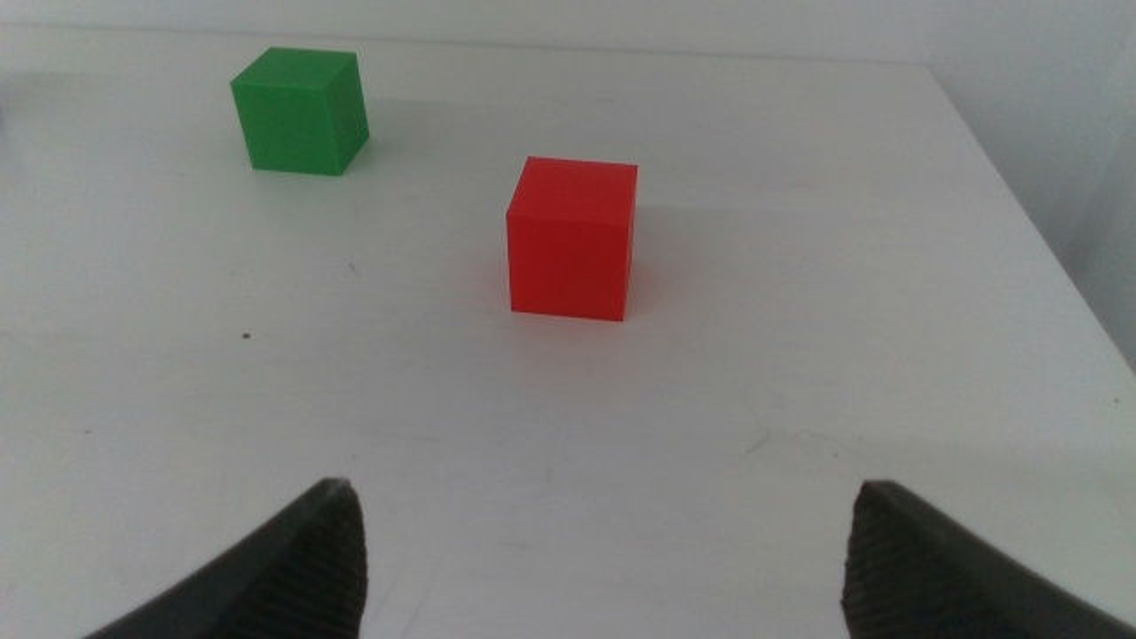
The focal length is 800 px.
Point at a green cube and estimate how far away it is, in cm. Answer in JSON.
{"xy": [300, 109], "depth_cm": 42.5}
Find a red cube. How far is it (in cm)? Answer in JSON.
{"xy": [572, 238], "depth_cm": 32.9}
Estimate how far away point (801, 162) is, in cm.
48.8
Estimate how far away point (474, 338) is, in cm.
34.8
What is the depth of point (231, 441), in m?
0.30
